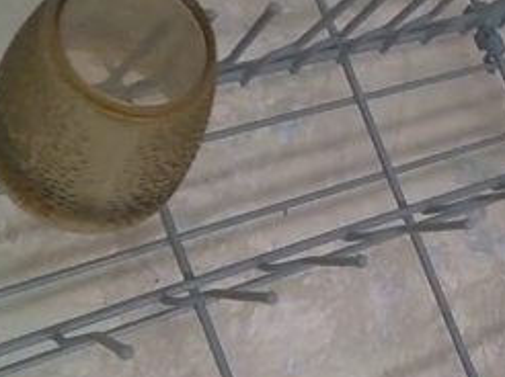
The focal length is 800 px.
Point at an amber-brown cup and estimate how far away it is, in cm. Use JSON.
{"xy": [103, 89], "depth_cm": 24.2}
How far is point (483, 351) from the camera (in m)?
0.421
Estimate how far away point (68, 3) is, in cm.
23.1
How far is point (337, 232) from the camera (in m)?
0.384
